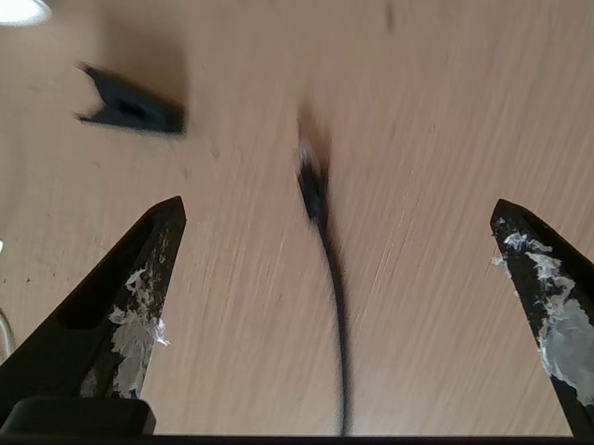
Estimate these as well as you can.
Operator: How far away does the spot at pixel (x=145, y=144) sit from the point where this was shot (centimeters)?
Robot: Approximately 24.6 centimeters.
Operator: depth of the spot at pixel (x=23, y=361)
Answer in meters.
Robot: Approximately 0.069 meters.
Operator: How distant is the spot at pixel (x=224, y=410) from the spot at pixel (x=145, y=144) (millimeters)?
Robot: Approximately 180 millimeters.
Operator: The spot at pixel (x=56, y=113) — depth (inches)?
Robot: Approximately 10.2 inches.
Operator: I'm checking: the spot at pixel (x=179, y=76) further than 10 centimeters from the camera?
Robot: Yes.
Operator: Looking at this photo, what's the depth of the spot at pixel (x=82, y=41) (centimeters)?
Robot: Approximately 24.4 centimeters.
